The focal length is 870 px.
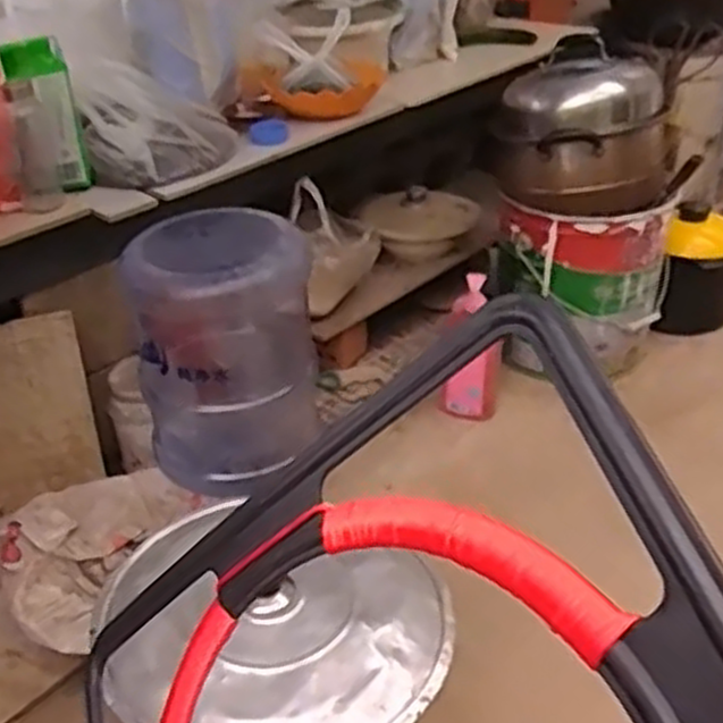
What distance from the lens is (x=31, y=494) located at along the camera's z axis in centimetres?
130.6

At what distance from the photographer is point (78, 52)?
1269 mm

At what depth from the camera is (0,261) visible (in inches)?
45.70

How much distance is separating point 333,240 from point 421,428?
0.365m

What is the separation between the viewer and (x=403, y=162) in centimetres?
206.9

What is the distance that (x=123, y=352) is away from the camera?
138.6 cm

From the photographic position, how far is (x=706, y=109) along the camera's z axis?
1984 mm

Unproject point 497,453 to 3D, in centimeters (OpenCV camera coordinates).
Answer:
(23.4, 16.2, 156.9)

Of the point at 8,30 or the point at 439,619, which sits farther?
the point at 8,30

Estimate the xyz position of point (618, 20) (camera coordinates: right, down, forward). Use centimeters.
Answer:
(56.5, -76.1, 204.3)

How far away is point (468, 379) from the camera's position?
155.1 cm

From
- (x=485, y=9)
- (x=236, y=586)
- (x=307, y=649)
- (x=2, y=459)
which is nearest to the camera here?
(x=236, y=586)

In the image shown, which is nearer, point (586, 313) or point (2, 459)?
point (2, 459)

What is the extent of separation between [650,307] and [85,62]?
1041 mm

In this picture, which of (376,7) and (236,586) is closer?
(236,586)

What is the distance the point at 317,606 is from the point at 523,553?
1.882ft

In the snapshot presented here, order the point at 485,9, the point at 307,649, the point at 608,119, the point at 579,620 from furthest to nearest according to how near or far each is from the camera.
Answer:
the point at 485,9 → the point at 608,119 → the point at 307,649 → the point at 579,620

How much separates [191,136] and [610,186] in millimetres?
687

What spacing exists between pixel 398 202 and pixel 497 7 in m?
0.583

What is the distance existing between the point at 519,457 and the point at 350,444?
123.8 cm

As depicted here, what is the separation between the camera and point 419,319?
1786mm

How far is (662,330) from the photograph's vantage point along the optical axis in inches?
68.92

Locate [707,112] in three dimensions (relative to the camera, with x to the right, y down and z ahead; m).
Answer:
(0.736, -0.535, 1.988)
